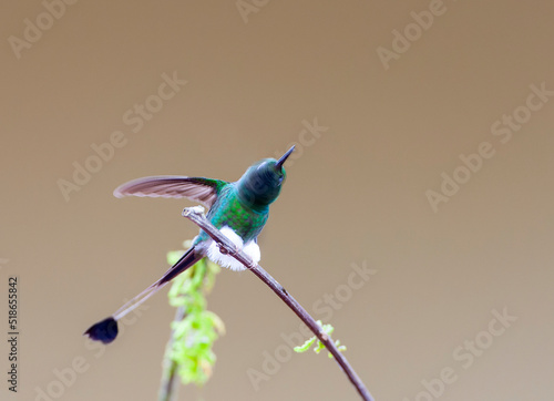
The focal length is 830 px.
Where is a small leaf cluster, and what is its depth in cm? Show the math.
Pixel: (194, 321)
Endpoints: (188, 243), (194, 382)
Apparent span = √((194 - 188)² + (382 - 243)²) = 139 px
True span ≈ 4.9 cm
Distance from the camera = focal length × true span / apparent span = 830 × 4.9 / 139 = 29.3 cm
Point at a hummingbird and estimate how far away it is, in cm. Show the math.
Pixel: (222, 213)
Endpoints: (84, 332), (293, 148)
Apparent span = √((293 - 84)² + (332 - 148)²) = 278 px
True span ≈ 11.8 cm
Distance from the camera = focal length × true span / apparent span = 830 × 11.8 / 278 = 35.2 cm
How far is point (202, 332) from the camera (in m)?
0.290
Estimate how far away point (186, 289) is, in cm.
29.8
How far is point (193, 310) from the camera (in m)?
0.295
